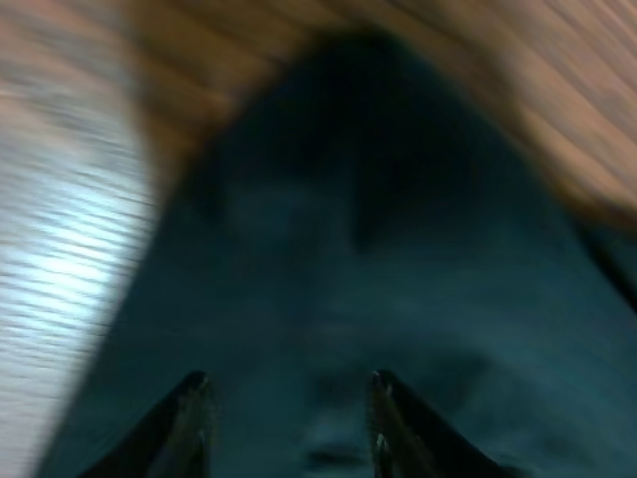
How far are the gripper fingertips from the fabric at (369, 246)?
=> That's about 57 mm.
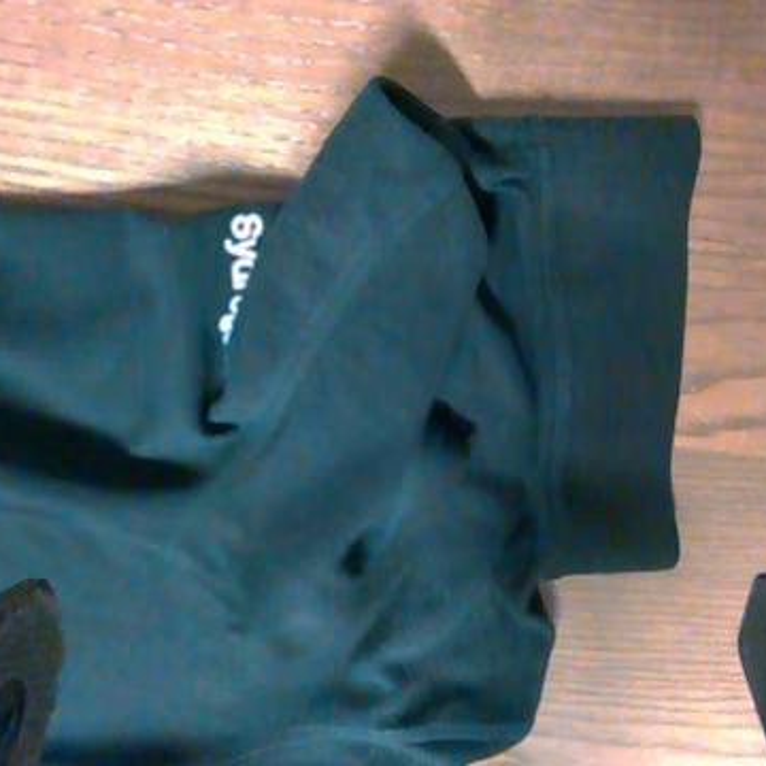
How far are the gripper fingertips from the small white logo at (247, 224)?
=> That's about 198 mm.
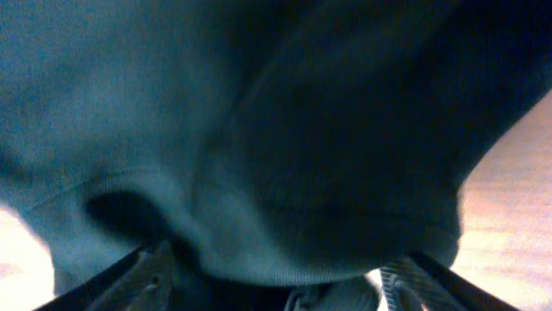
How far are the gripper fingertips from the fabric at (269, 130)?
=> That's about 43 mm.
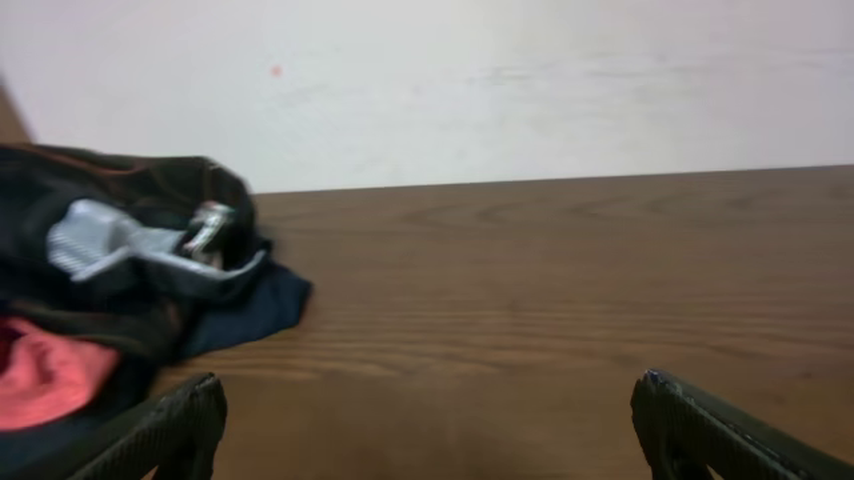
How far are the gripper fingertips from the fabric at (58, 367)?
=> That's about 293 mm.
